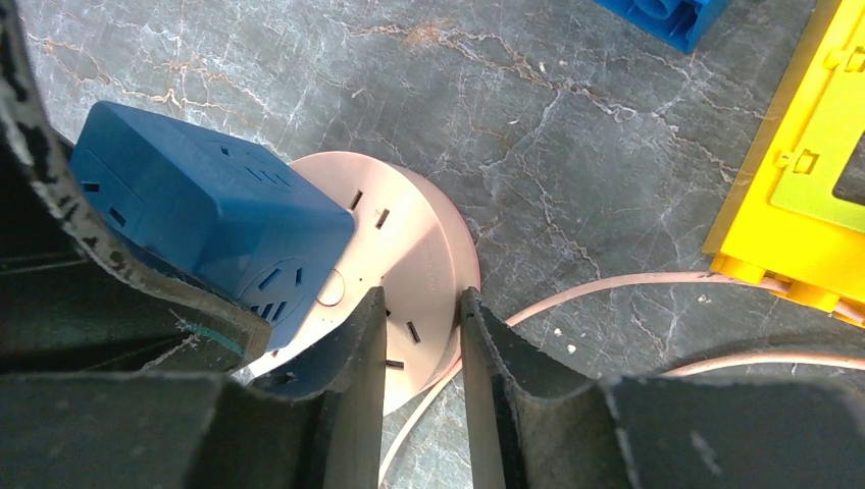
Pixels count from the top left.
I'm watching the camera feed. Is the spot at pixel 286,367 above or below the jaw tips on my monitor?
below
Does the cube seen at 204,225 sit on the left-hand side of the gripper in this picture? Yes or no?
yes
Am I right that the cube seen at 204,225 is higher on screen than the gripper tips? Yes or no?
yes
